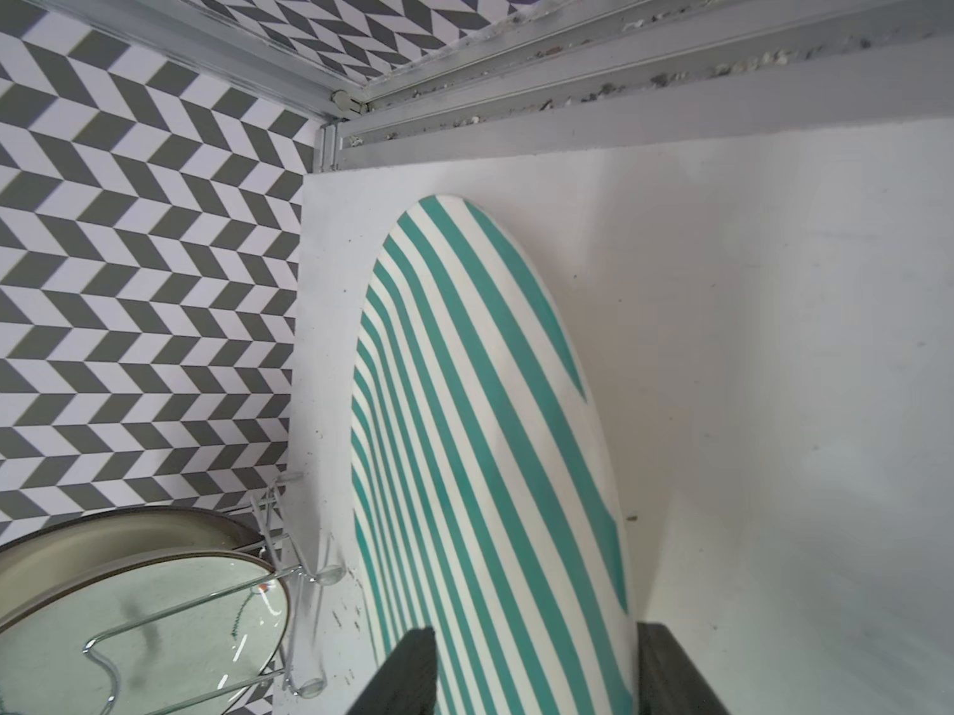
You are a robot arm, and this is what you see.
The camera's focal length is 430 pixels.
- the green-striped plate at (480, 428) distance (gripper tips): 0.08 meters
